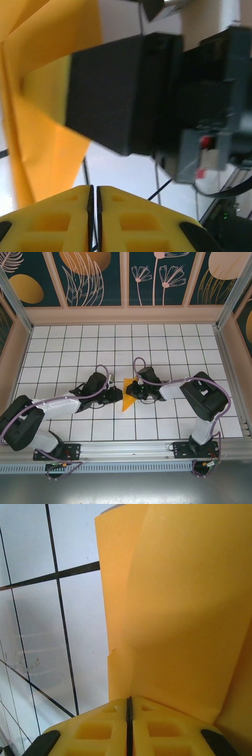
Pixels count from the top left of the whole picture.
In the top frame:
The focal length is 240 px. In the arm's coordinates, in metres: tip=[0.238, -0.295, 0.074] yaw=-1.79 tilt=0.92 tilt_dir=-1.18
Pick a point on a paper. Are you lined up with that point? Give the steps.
Paper: pixel (46, 43)
Going straight down, the gripper lands at: (13, 169)
Gap right in the picture ≈ 0.021 m
Gap up in the picture ≈ 0.079 m
Picture right, in the arm's axes = (cos(yaw), sin(yaw)) = (cos(-1.79), sin(-1.79)) = (-0.217, -0.976)
Picture up, in the arm's axes = (-sin(yaw), cos(yaw)) = (0.976, -0.217)
Move = gap right × picture right + gap up × picture up = 0.021 × (-0.217, -0.976) + 0.079 × (0.976, -0.217) = (0.073, -0.038) m
New position = tip + move = (0.238, -0.295) + (0.073, -0.038) = (0.311, -0.333) m
Distance to move = √(0.073² + (-0.038)²) = 0.082 m
Lined up (within 0.02 m)? 0.082 ≥ 0.02, so no
